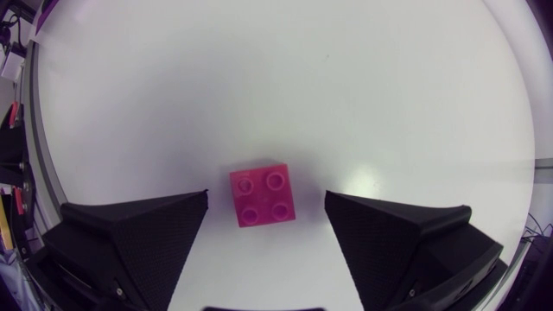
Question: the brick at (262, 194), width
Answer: About 3.2 cm.

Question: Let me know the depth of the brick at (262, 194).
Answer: That's 10.6 cm.

